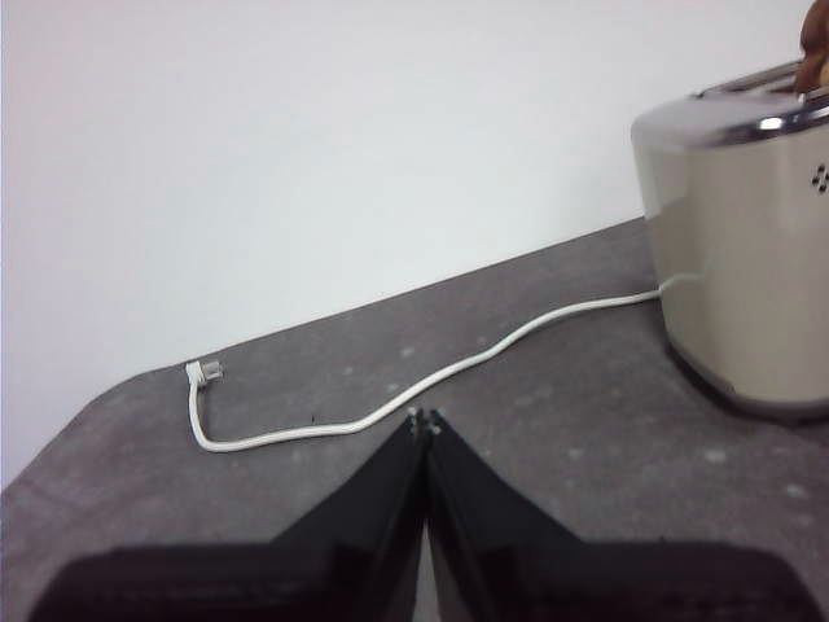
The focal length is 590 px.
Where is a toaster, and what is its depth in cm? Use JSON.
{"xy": [745, 248], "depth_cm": 30.0}
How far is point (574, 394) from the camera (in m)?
0.434
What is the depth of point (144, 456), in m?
0.555
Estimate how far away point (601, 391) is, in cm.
42.5
